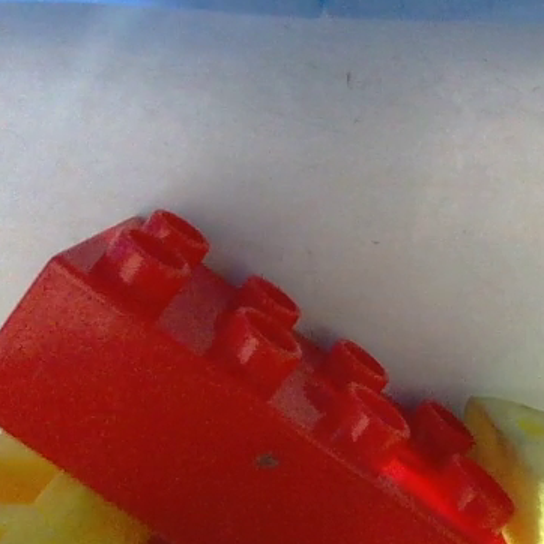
What's the distance between the gripper's fingertips and the long red lego at (250, 438) (centimeters)? Format: JSON
=> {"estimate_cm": 3.2}
